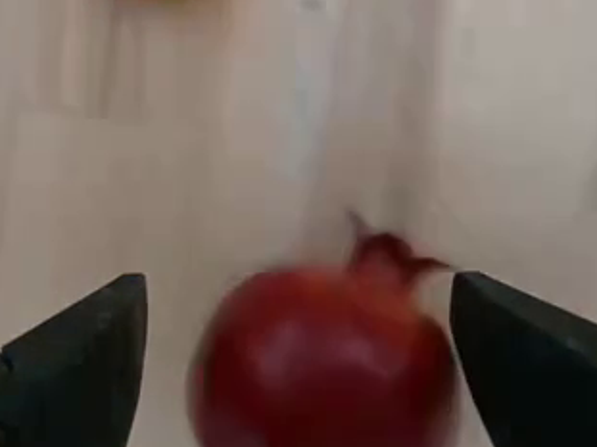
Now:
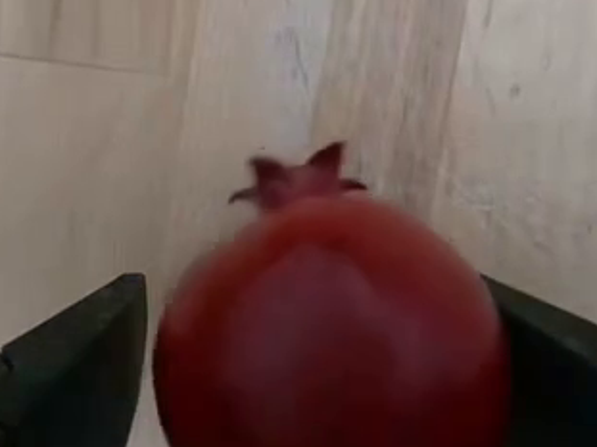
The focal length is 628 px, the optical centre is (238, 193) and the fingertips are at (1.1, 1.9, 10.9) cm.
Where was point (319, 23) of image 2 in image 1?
[321, 82]
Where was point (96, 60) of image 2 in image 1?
[140, 116]
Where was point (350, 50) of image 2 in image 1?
[346, 104]
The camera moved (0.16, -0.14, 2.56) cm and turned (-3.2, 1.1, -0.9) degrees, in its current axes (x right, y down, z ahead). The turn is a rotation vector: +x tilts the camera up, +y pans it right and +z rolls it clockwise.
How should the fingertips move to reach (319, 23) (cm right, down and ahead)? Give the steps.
Match in image 1: (321, 82)
Lens distortion: small
Without the rotation = (321, 82) rotated by (3.2, -1.1, 0.9) degrees = (312, 47)
Parallax in y = 47 - 23 = 24 px
Pixels from centre = 47 - 193 = -146 px
Depth = (focal length × move down - pixels from centre × move ahead) / parallax = (628 × (-0.14) - (-146) × 2.56) / 24 = (-87.92 - (-373.76)) / 24 = 285.84 / 24 = 11.9 cm
Right of the camera = (x - centre x) × depth / focal length = (319 - 238) × 11.9 / 628 = 1.5 cm
Down from the camera = (y - centre y) × depth / focal length = (23 - 193) × 11.9 / 628 = -3.2 cm
Offset = (right, down, depth) - fingertips = (1.5, -3.2, 11.9) - (1.1, 1.9, 10.9) = (0.4, -5.1, 1.0) cm
Between the fingers? no
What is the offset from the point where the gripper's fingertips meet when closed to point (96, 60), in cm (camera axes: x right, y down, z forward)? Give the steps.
Match in image 1: (140, 116)
Lens distortion: small
Without the rotation = (140, 116) rotated by (3.2, -1.1, 0.9) degrees = (128, 78)
Parallax in x = 128 - 96 = 32 px
Pixels from centre = 128 - 238 = -110 px
Depth = (focal length × move right - pixels from centre × move ahead) / parallax = (628 × 0.16 - (-110) × 2.56) / 32 = (100.48 - (-281.6)) / 32 = 382.08 / 32 = 11.9 cm
Right of the camera = (x - centre x) × depth / focal length = (96 - 238) × 11.9 / 628 = -2.7 cm
Down from the camera = (y - centre y) × depth / focal length = (60 - 193) × 11.9 / 628 = -2.5 cm
Offset = (right, down, depth) - fingertips = (-2.7, -2.5, 11.9) - (1.1, 1.9, 10.9) = (-3.8, -4.4, 1.0) cm
Between the fingers? no
